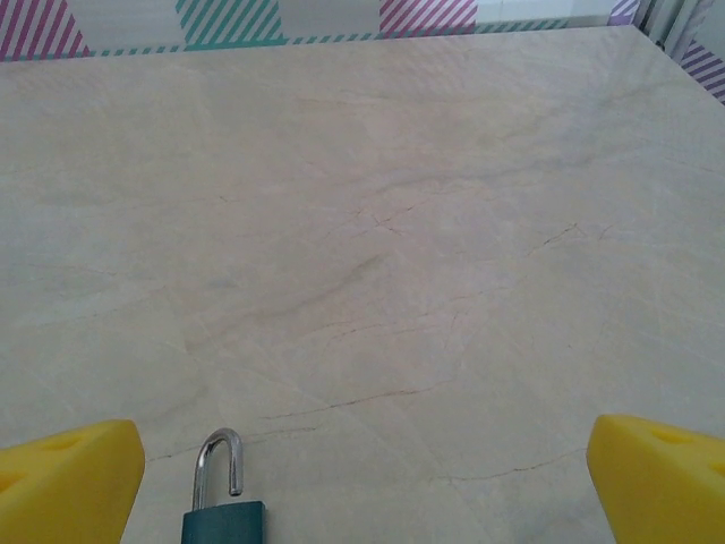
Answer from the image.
Please give the horizontal and the vertical move that line up the jaws with the padlock located at x=238, y=521. -> 38mm to the left, 54mm down
How big is the sideways gap from the hand to the metal hasp located at x=222, y=435, and which way? -> 49mm to the left
